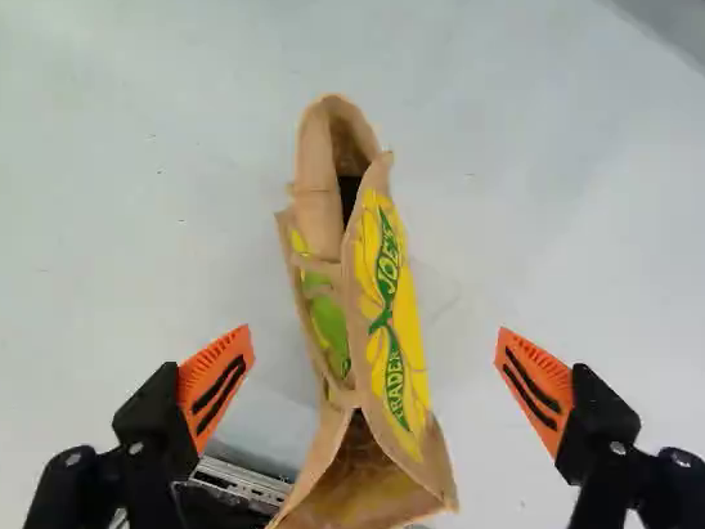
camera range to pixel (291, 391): 64 cm
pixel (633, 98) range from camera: 54 cm
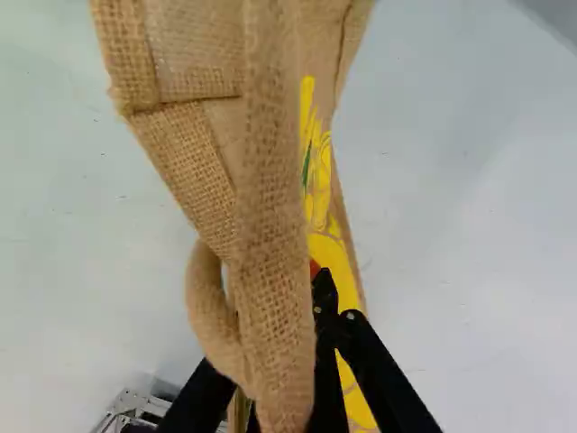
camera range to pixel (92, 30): 41 cm
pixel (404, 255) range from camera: 48 cm
